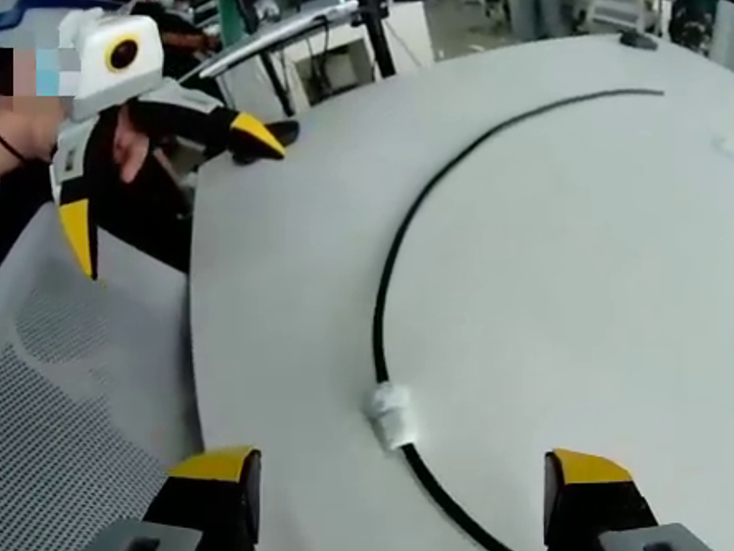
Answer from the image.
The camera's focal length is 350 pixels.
Input: How much distance separates the camera from the surface at (376, 172)?
A: 612 mm
B: 326 mm
Output: B: 326 mm
Input: What is the direct line distance between the surface at (503, 17) and the surface at (458, 48)?
A: 1538 mm
B: 2204 mm
C: 3159 mm
D: 1073 mm
Output: D: 1073 mm
Input: Estimate the true distance between the surface at (376, 172) and the surface at (271, 490).
A: 278 mm
B: 389 mm
C: 198 mm
Output: A: 278 mm
Input: How far back from the lens is the surface at (503, 17)?
A: 3043 mm
B: 12983 mm
C: 6285 mm
Output: A: 3043 mm
Input: What's the camera depth reading for the surface at (458, 48)?
A: 2826 mm
B: 5601 mm
Output: A: 2826 mm
Input: Estimate depth: the surface at (506, 5).
A: 1410 mm
B: 5835 mm
C: 2868 mm
D: 11873 mm
Output: C: 2868 mm
Input: the surface at (450, 171) vs the surface at (271, 490), which is further away
A: the surface at (450, 171)
B: the surface at (271, 490)
Output: A: the surface at (450, 171)
